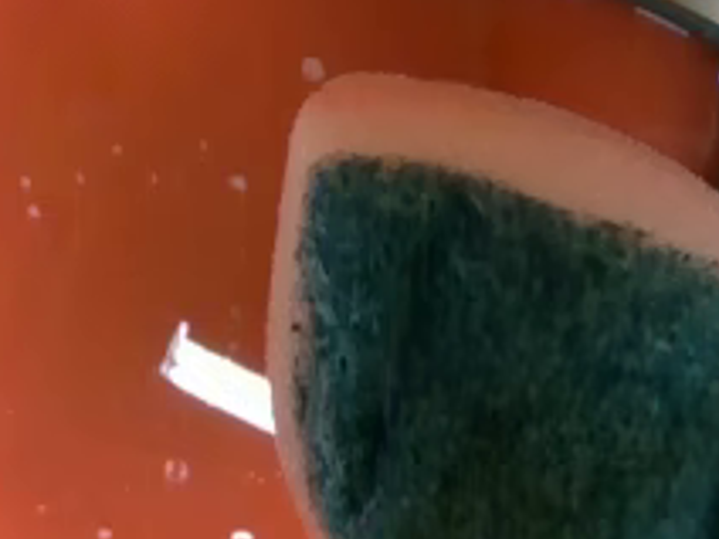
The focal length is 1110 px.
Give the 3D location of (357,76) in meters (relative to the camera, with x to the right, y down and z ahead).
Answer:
(0.000, -0.032, 0.184)

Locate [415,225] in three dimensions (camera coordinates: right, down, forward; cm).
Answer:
(0.4, -0.3, 8.0)

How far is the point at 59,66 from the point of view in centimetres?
19.7

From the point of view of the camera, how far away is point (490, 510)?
7.8 cm

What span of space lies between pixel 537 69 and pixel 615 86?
0.013 metres

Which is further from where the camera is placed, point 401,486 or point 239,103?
point 239,103

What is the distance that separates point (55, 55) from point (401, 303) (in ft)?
0.443

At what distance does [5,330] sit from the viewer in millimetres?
224

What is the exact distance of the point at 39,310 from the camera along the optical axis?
22.0cm

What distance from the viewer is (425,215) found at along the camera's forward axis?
3.15 inches

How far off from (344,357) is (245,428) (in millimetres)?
141

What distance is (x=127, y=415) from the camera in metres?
0.226

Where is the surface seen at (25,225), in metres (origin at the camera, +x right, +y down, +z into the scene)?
(-0.062, -0.008, 0.213)

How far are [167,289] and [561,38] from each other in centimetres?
8.7

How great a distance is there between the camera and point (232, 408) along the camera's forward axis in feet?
0.716

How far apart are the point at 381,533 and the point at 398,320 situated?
0.051 ft

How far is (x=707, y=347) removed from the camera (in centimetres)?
7.9

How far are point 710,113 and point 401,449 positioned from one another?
0.370ft

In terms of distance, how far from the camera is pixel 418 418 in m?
0.080
